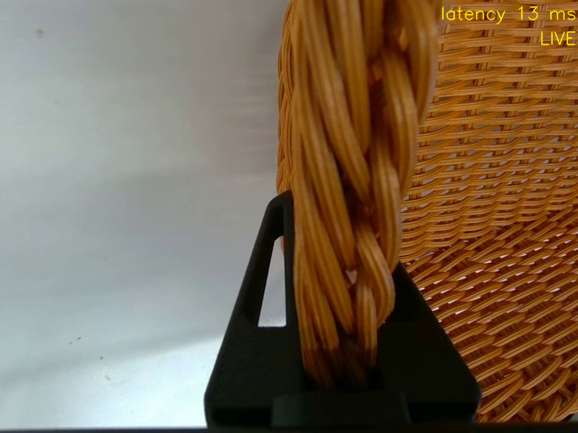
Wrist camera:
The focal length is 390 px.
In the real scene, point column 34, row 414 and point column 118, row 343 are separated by 6.1 centimeters, point to point.
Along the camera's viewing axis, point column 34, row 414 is 20.3 centimeters out.
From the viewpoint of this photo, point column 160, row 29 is 13.9 centimeters away.
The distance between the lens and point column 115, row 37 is 13.5 centimeters.
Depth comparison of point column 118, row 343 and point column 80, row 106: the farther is point column 118, row 343.
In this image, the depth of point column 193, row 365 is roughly 22.8 centimeters.
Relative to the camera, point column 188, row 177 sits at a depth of 17.0 centimeters.
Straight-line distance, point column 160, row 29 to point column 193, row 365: 18.0 centimeters.
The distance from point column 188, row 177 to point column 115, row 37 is 5.9 centimeters.
